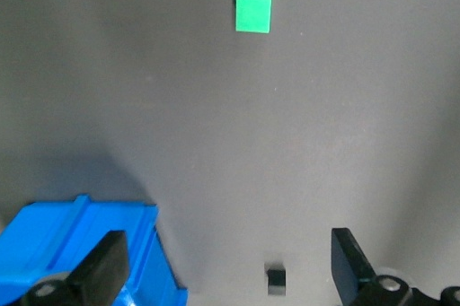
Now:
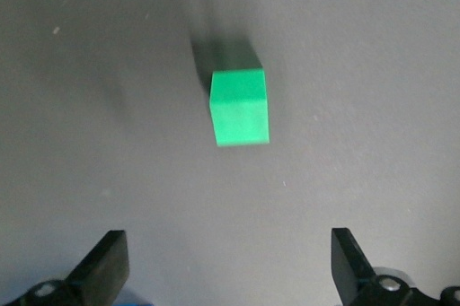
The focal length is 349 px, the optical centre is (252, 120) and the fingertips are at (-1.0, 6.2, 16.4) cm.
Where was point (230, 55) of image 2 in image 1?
out of view
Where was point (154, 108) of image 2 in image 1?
[198, 9]
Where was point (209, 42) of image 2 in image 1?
out of view
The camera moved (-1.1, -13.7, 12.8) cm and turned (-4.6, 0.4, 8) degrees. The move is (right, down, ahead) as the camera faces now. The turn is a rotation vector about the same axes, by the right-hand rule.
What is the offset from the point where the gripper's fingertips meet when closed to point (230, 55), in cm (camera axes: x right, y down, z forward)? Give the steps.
Same point in image 1: out of view, so can't triangulate
Depth ≈ 22.6 cm
Right of the camera = (x − centre x) × depth ÷ focal length = (230 − 252) × 22.6 ÷ 349 = -1.4 cm
Down from the camera = (y − centre y) × depth ÷ focal length = (55 − 120) × 22.6 ÷ 349 = -4.2 cm
Offset = (right, down, depth) − fingertips = (-1.4, -4.2, 22.6) − (-1.0, 6.2, 16.4) = (-0.4, -10.4, 6.2) cm
Between the fingers? no
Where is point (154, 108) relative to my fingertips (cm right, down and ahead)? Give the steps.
Same point in image 1: (198, 9)
Lens distortion: small
With the camera's turn undone = (198, 9) rotated by (4.6, -0.4, -8) degrees = (177, -14)
Shift in y = -14 − 108 = -122 px
Pixels from centre = -14 − 120 = -134 px
Depth = (focal length × move down − pixels from centre × move ahead) ÷ shift = (349 × (-13.7) − (-134) × 12.8) ÷ (-122) = (-4781.3 − (-1715.2)) ÷ (-122) = -3066.1 ÷ (-122) = 25.1 cm
Right of the camera = (x − centre x) × depth ÷ focal length = (154 − 252) × 25.1 ÷ 349 = -7.0 cm
Down from the camera = (y − centre y) × depth ÷ focal length = (108 − 120) × 25.1 ÷ 349 = -0.9 cm
Offset = (right, down, depth) − fingertips = (-7.0, -0.9, 25.1) − (-1.0, 6.2, 16.4) = (-6.0, -7.1, 8.7) cm
Between the fingers? no
